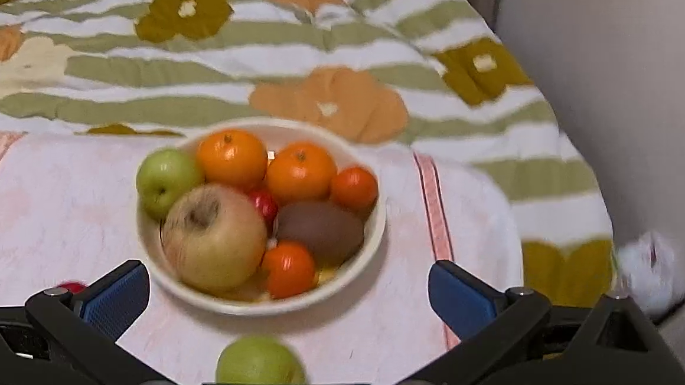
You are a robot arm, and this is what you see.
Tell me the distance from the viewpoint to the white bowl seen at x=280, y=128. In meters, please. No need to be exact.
0.41

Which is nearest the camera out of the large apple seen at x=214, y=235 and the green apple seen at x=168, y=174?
large apple

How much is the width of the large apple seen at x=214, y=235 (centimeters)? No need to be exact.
7

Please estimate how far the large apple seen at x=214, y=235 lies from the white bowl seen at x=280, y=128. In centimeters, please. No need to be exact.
16

